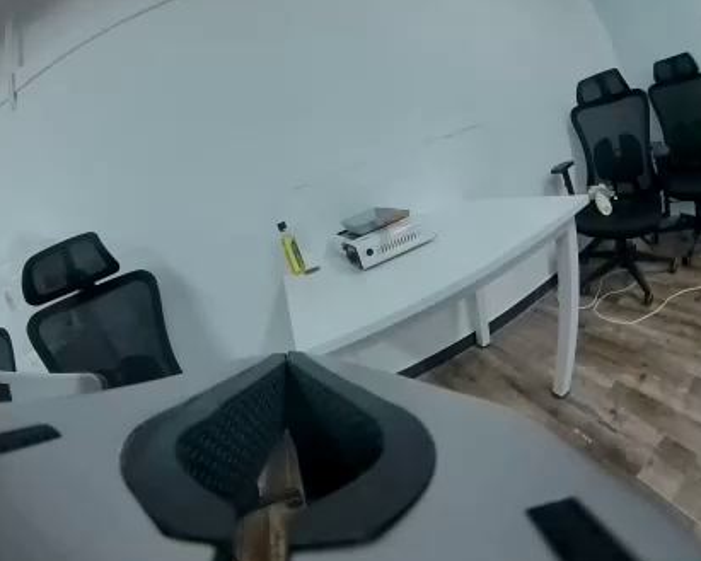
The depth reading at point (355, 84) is 0.93 m.
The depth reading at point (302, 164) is 0.95 m.
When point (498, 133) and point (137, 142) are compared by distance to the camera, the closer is point (137, 142).
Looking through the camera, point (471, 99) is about 1.10 m away.
